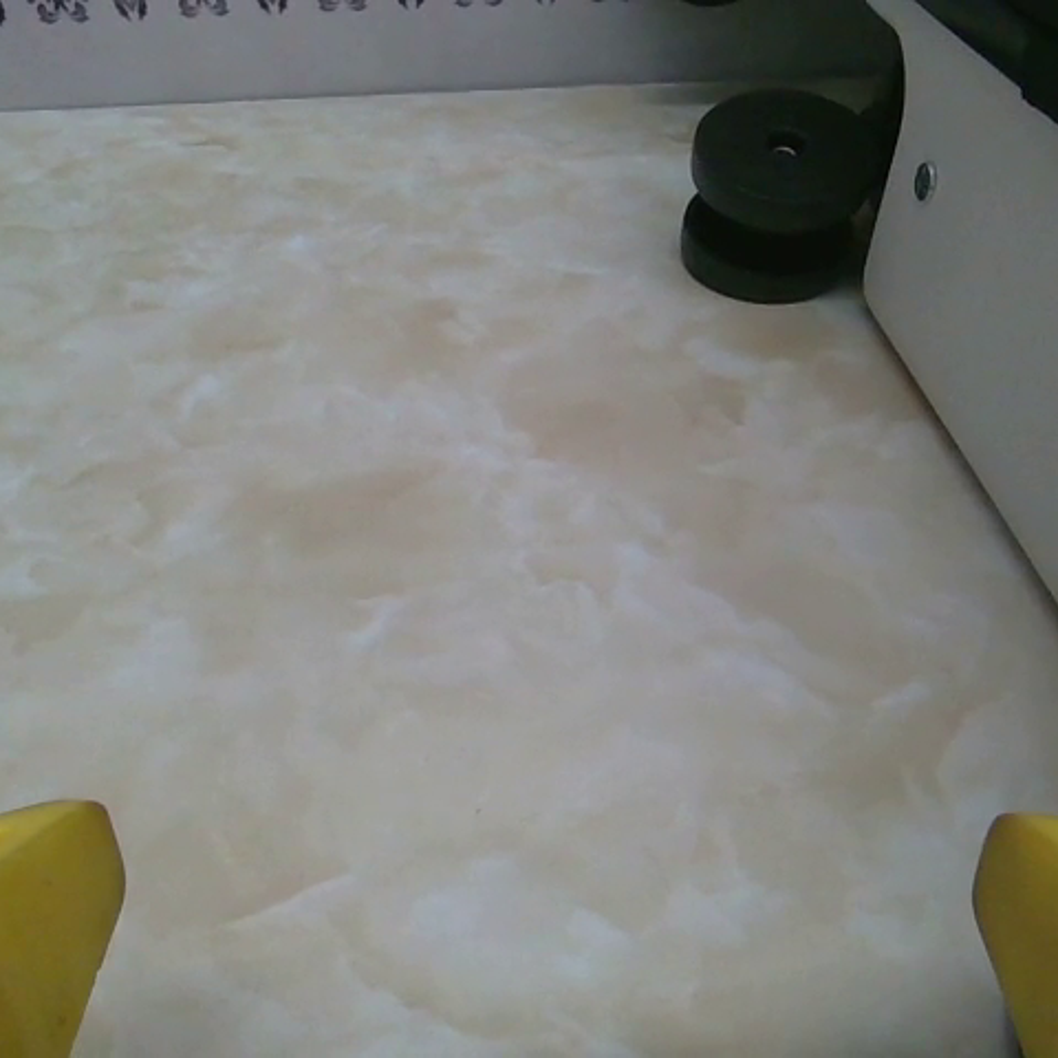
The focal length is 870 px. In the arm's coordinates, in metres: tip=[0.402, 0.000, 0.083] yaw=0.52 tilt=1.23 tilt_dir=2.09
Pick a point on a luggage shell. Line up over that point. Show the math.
Luggage shell: pixel (1041, 375)
Going straight down, the gripper lands at: (538, 1033)
Error right in the picture ≈ 0.107 m
Error up in the picture ≈ 0.117 m
Picture right, in the arm's axes = (cos(yaw), sin(yaw)) = (cos(0.52), sin(0.52)) = (0.868, 0.497)
Picture up, in the arm's axes = (-sin(yaw), cos(yaw)) = (-0.497, 0.868)
Move = error right × picture right + error up × picture up = 0.107 × (0.868, 0.497) + 0.117 × (-0.497, 0.868) = (0.035, 0.155) m
Goal = tip + move = (0.402, 0.000) + (0.035, 0.155) = (0.437, 0.155) m
Distance to move = √(0.035² + 0.155²) = 0.159 m
Already lined up (within 0.02 m)? 0.159 ≥ 0.02, so no
